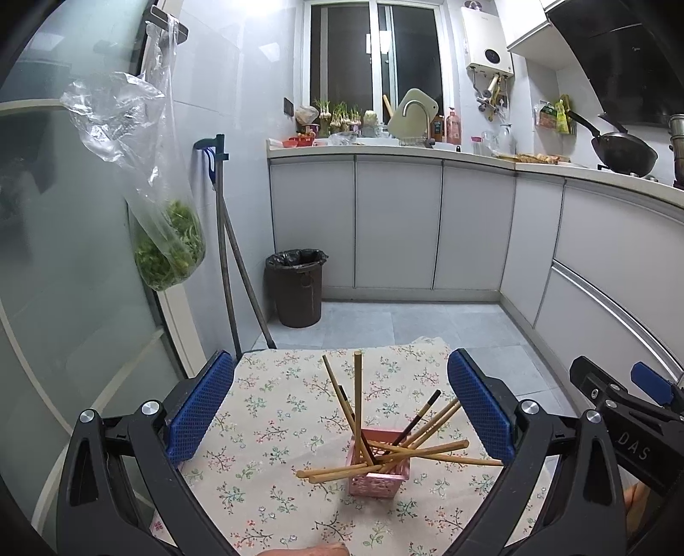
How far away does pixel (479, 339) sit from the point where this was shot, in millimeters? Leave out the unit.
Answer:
1048
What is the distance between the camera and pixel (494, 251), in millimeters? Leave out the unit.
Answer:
1202
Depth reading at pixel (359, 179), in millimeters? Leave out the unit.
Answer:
1135
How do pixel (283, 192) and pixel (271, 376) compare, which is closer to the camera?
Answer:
pixel (271, 376)
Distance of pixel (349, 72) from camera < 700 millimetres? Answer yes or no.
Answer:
no
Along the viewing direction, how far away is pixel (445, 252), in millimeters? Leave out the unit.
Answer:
1238
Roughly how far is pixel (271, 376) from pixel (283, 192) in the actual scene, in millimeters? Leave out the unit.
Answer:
916
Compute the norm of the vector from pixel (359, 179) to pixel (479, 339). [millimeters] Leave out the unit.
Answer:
904
